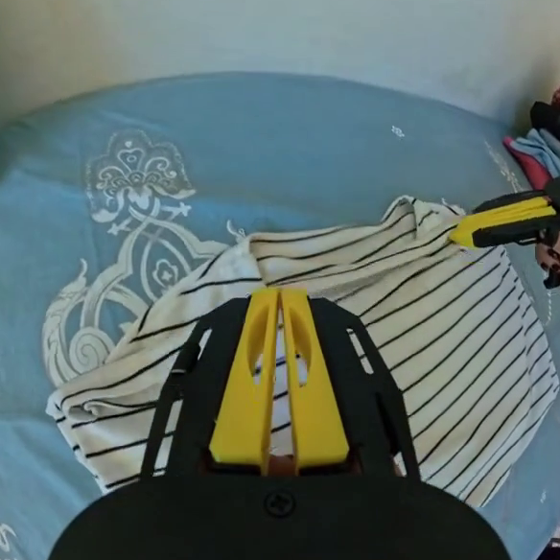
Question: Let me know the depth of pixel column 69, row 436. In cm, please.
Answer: 13.5 centimetres

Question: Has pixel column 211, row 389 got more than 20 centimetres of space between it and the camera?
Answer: No

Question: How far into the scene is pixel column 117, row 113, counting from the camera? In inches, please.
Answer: 10.6 inches

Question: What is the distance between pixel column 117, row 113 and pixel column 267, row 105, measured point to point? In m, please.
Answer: 0.200 metres

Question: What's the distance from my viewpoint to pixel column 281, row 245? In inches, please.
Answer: 10.0 inches

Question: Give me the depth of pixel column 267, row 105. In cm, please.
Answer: 33.4 centimetres

